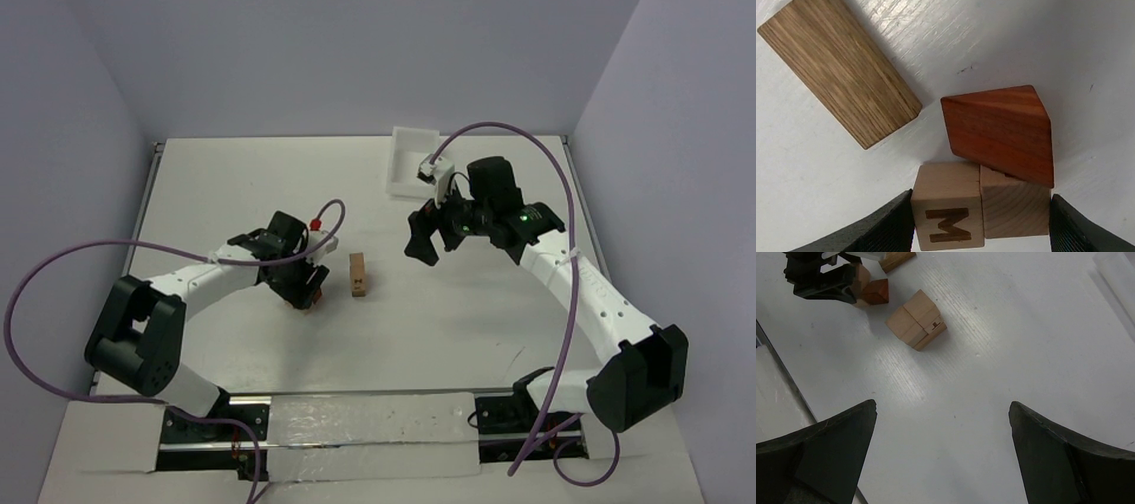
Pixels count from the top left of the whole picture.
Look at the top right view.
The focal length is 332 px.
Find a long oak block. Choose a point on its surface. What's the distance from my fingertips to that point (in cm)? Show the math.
Where the fingertips would meet: at (981, 198), depth: about 14.9 cm
Long oak block: at (839, 63), depth: about 12.7 cm
Forward = object depth - fingertip depth = 12.7 - 14.9 = -2.2 cm
Right of the fingertips: about -5.4 cm
Down from the fingertips: about -5.4 cm
Distance = sqrt(forward^2 + right^2 + down^2) = sqrt((-2.2)^2 + (-5.4)^2 + (-5.4)^2) = 7.9 cm
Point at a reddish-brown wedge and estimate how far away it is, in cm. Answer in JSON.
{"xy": [1004, 131], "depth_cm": 12.9}
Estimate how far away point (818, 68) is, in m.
0.127
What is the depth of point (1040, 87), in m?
0.149
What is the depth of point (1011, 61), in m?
0.143
